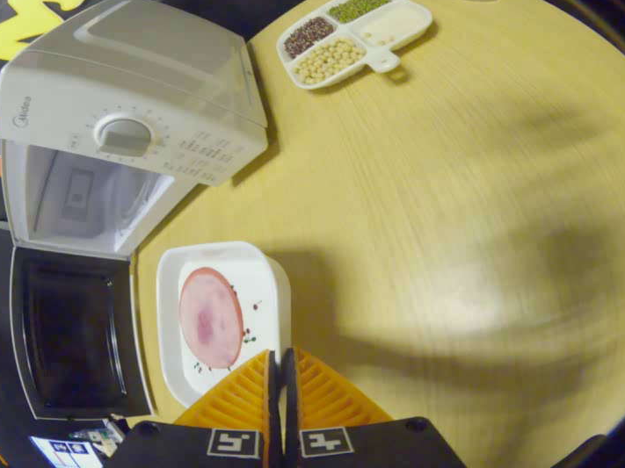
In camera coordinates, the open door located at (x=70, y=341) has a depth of 31.1 cm.
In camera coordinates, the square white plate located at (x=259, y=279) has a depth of 18.2 cm.
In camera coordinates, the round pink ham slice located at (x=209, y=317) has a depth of 20.4 cm.
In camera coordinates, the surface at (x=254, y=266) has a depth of 18.6 cm.
